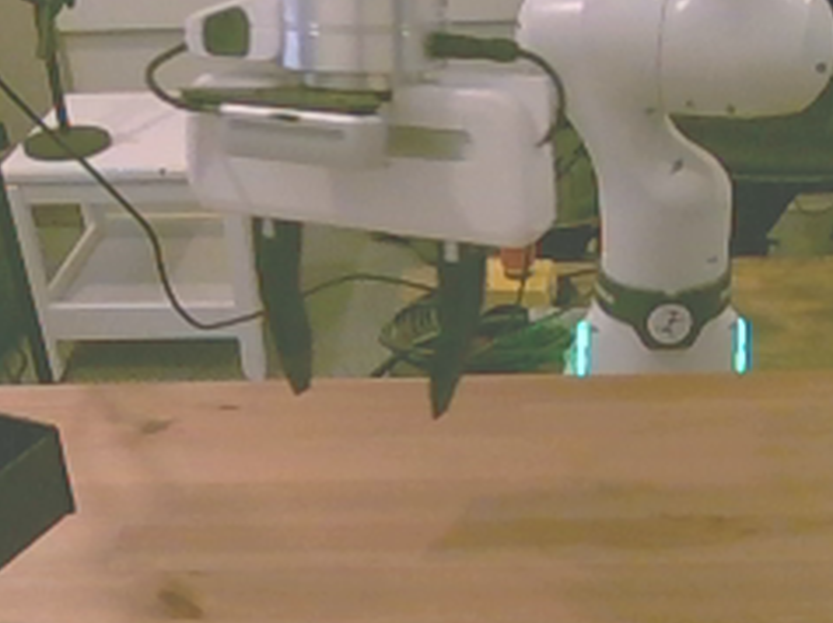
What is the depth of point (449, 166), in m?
0.646
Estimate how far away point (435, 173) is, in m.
0.650
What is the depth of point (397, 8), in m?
0.622
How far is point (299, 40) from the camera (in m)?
0.630
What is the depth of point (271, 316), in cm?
73.4
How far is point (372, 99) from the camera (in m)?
0.646
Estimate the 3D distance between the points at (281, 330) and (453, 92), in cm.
17.0
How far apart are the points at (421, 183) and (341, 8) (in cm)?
8.8
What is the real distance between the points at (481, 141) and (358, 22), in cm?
7.7
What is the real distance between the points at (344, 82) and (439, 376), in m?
0.152
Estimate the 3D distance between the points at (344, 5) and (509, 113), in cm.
8.9
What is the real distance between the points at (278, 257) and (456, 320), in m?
0.104
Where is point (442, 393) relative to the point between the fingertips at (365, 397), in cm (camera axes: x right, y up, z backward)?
4.2, 0.0, 2.6
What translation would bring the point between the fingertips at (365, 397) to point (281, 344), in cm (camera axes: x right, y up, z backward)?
-4.5, 2.8, 0.1
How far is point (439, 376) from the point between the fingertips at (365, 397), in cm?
5.7
